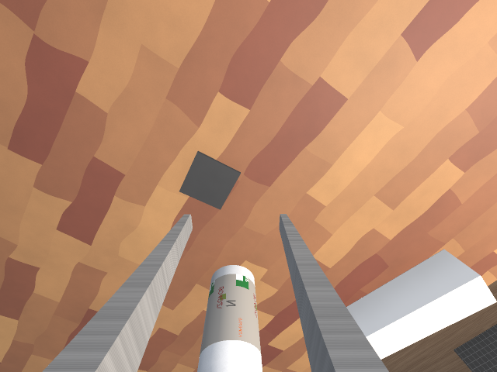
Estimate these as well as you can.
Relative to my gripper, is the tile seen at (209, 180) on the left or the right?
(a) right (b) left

b

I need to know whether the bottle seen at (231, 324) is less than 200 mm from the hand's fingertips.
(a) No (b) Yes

b

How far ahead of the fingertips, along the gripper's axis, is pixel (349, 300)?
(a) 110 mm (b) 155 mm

a

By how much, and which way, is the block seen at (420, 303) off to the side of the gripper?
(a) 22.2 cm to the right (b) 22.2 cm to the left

a

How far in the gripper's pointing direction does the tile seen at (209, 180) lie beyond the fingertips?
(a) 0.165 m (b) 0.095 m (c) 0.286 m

b

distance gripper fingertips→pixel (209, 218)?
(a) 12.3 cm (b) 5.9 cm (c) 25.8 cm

a

